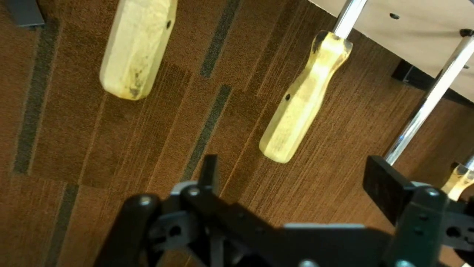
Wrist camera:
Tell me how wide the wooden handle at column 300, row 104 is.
Approximately 3.3 cm
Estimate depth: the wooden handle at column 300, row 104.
Approximately 24.4 cm
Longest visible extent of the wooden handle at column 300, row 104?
Approximately 12.2 cm
